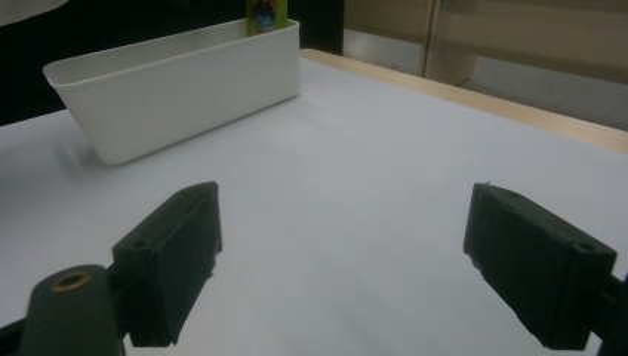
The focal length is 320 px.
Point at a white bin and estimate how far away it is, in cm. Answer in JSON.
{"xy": [148, 92], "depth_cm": 32.5}
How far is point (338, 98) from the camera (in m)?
0.448
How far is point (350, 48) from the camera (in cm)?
272.5
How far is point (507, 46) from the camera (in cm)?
144.3
